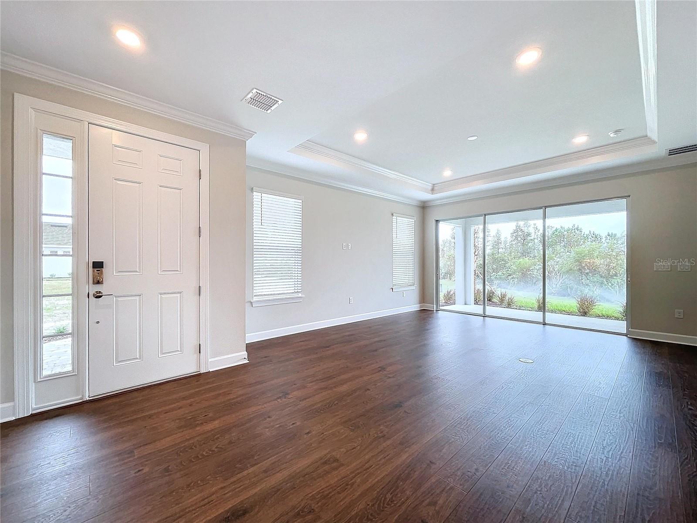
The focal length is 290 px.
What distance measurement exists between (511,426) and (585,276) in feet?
15.5

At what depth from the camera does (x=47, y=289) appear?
247 centimetres

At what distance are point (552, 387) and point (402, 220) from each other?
4990 mm

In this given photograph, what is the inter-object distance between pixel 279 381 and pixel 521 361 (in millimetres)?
3002

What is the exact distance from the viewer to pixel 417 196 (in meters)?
7.02

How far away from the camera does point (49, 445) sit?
78.1 inches

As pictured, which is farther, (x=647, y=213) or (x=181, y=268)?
(x=647, y=213)

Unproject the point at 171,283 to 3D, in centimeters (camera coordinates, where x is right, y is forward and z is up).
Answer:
(-191, 308, -24)

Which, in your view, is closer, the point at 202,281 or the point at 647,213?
the point at 202,281

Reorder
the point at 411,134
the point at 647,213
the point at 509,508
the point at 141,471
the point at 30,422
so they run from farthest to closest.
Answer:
the point at 647,213 > the point at 411,134 > the point at 30,422 > the point at 141,471 > the point at 509,508

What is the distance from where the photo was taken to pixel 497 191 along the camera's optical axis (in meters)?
6.36

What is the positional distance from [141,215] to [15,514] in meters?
2.31

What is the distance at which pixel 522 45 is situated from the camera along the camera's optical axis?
229cm

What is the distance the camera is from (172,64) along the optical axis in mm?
2369

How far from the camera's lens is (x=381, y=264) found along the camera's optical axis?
6.70 metres

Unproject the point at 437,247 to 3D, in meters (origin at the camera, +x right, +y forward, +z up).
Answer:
(2.38, 7.66, 0.37)

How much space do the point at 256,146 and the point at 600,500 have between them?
4.65 meters

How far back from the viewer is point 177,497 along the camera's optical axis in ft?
5.03

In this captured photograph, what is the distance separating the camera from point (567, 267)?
561cm

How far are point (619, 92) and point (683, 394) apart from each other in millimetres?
3065

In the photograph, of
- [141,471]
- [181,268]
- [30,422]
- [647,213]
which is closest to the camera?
[141,471]

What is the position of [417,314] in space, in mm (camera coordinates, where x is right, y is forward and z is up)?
(1684, 6965, -1302)
